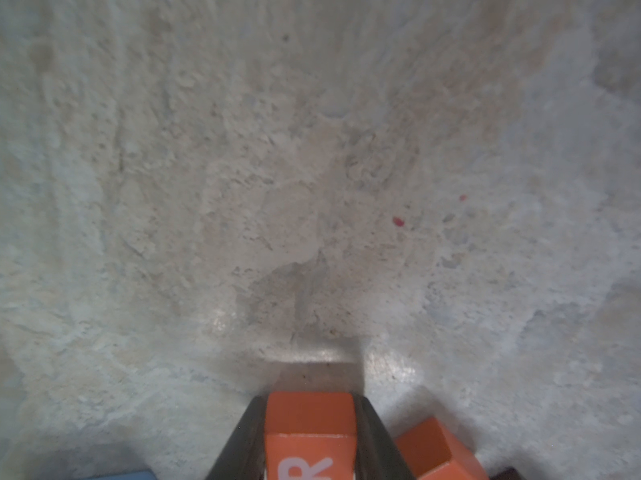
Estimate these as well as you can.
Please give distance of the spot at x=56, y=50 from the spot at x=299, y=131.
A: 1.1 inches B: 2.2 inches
B
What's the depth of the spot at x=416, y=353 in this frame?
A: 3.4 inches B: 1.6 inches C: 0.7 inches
A
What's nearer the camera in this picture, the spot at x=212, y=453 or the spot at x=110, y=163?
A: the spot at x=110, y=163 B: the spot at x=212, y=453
A
